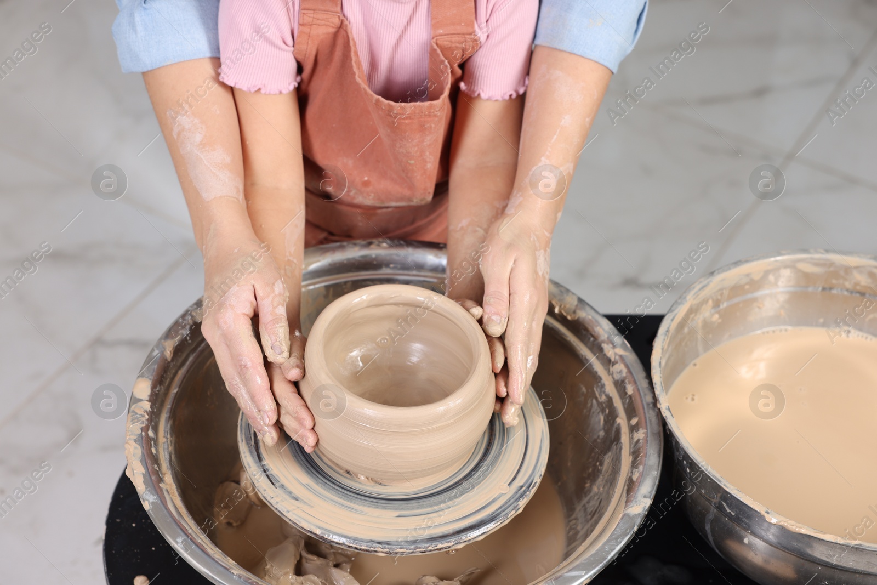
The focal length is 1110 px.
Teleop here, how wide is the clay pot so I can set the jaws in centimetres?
14.8 cm wide.
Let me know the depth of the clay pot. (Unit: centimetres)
The camera is 94.9 cm from the clay pot.
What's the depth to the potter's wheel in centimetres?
Around 88.8 cm.
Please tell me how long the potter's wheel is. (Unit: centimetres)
Probably 22.2 cm.
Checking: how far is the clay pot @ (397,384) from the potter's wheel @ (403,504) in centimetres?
It's about 11.0 cm.
